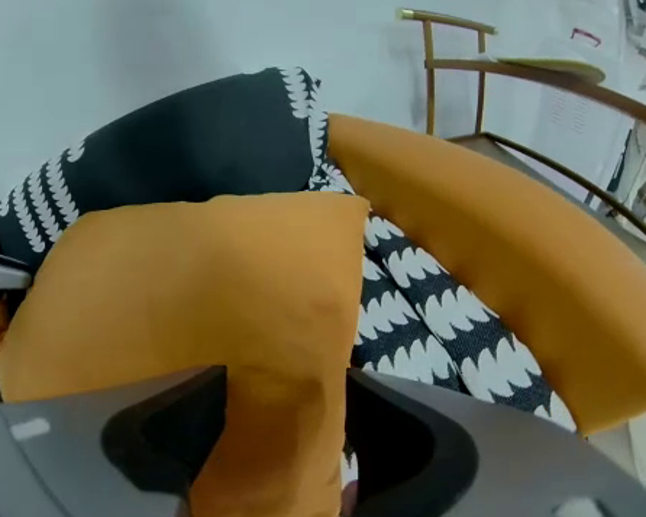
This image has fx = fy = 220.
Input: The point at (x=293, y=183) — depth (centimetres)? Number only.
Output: 43
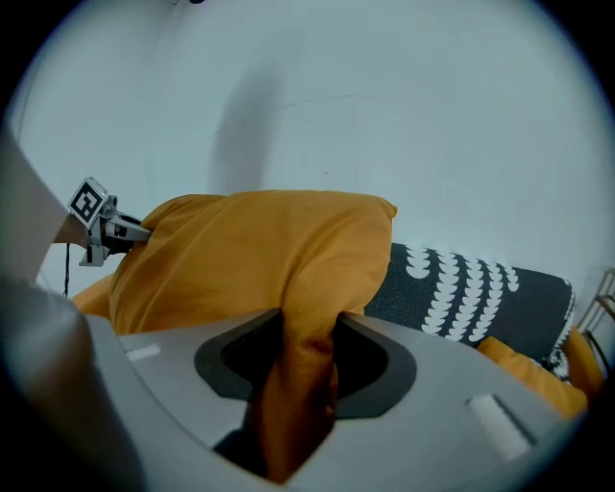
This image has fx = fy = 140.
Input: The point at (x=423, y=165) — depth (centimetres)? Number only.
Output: 21
